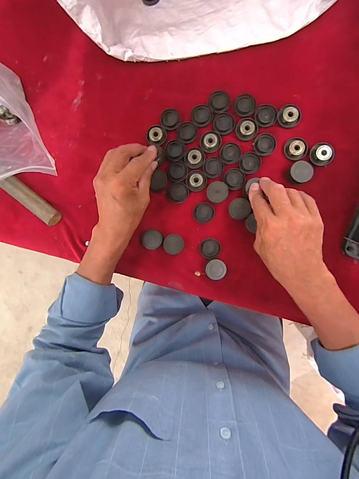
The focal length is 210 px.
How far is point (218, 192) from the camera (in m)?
0.33
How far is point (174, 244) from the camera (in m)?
0.34
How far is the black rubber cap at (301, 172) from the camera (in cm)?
32.0
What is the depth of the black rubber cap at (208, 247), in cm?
34.6
